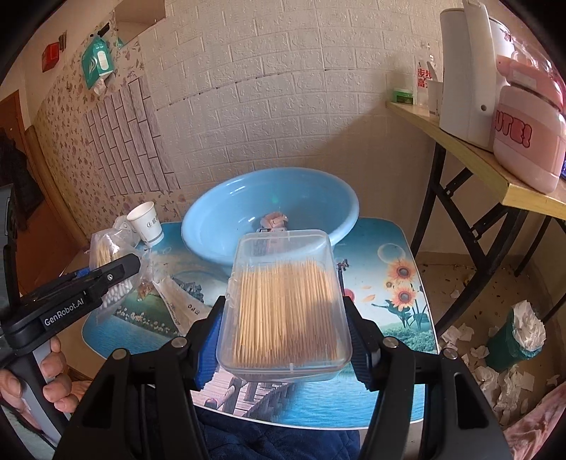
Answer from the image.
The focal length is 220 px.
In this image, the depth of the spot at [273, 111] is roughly 63.0 centimeters.
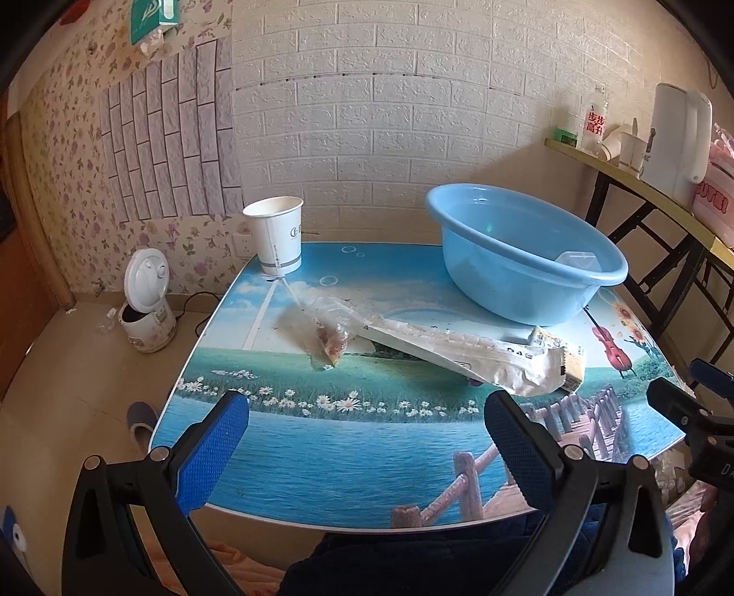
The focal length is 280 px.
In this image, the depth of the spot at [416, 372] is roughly 22.4 centimeters.
